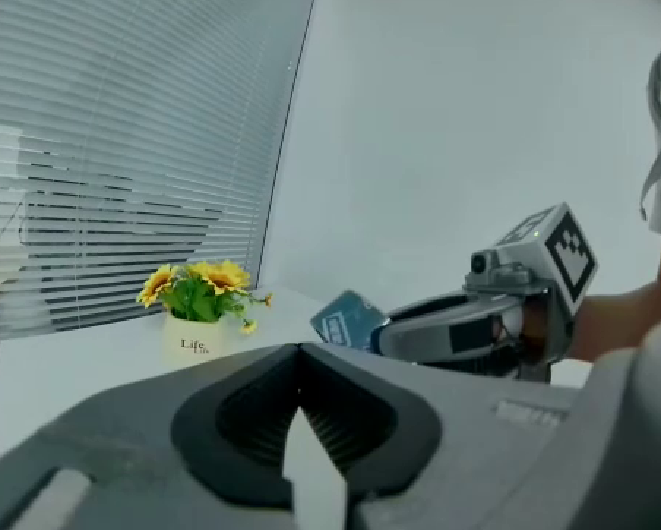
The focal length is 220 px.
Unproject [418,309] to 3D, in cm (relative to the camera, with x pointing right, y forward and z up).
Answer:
(8.3, 21.0, -4.3)

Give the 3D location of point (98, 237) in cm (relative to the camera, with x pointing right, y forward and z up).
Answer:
(-44.3, 28.4, 3.3)

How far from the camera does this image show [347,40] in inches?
21.74

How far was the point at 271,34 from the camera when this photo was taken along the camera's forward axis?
0.46 m

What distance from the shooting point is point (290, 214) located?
2.359 feet

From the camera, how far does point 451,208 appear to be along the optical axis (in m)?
0.60

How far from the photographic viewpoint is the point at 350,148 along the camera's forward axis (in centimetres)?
63.4

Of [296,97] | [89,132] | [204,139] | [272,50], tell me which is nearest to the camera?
[89,132]

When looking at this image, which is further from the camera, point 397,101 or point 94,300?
point 397,101

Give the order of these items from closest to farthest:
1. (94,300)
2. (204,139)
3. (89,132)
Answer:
(89,132) → (94,300) → (204,139)

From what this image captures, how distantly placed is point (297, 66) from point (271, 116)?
245 mm

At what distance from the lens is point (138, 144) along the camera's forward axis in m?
0.29

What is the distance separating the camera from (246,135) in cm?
53.6

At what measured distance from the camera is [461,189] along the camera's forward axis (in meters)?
0.58

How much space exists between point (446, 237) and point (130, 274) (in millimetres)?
810

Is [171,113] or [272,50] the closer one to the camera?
[171,113]

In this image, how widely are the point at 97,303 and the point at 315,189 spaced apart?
66.5 centimetres

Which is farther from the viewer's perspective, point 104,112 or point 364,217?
point 364,217

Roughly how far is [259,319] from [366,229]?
0.40 metres

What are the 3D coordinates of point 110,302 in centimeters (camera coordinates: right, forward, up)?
(-45.7, 33.4, -10.3)

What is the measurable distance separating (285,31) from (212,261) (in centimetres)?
83.1

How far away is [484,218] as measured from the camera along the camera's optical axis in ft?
1.90

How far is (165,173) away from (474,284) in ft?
1.86
